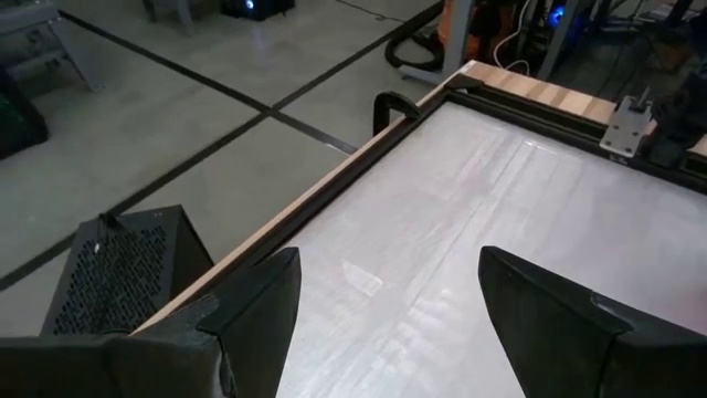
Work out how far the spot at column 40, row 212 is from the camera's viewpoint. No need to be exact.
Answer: 52 in, roughly.
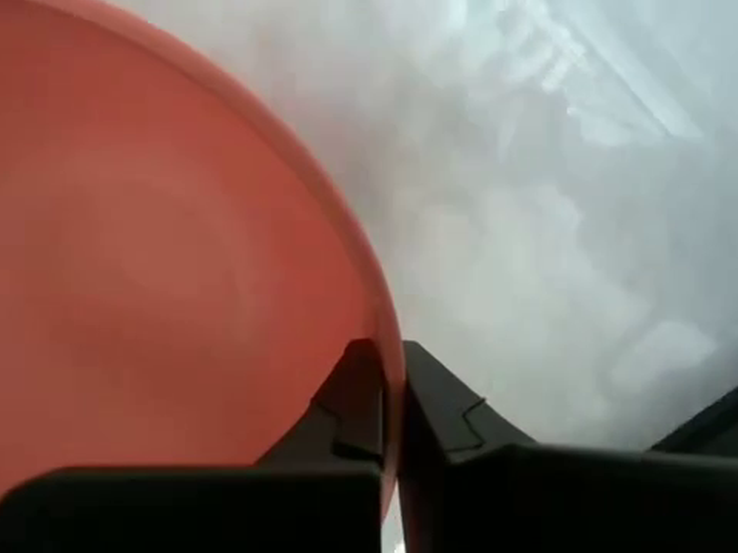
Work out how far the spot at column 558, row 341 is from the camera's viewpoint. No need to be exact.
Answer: 7 in, roughly.
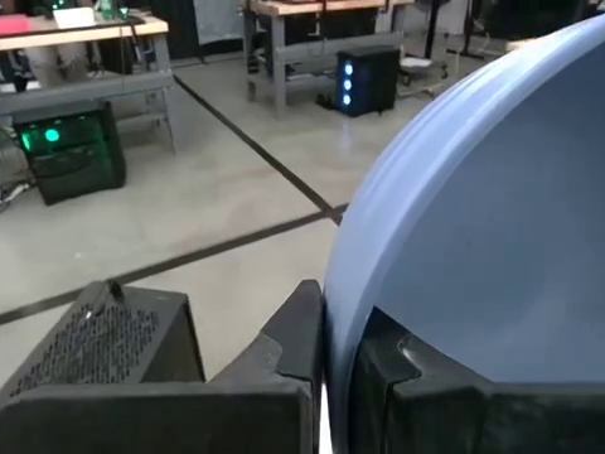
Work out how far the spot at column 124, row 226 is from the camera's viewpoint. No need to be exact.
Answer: 67 in, roughly.
